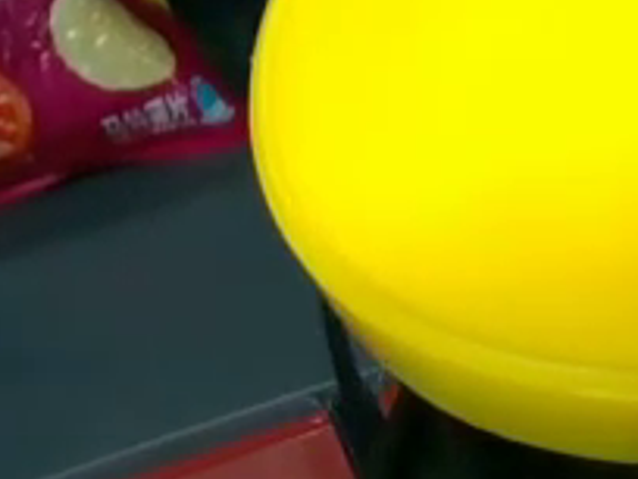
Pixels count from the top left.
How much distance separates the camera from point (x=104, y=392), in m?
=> 0.382
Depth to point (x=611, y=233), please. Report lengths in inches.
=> 2.5
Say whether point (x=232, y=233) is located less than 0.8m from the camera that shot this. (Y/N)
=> Y
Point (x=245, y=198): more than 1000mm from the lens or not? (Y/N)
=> N
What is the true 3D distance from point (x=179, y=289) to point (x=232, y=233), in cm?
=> 3.4
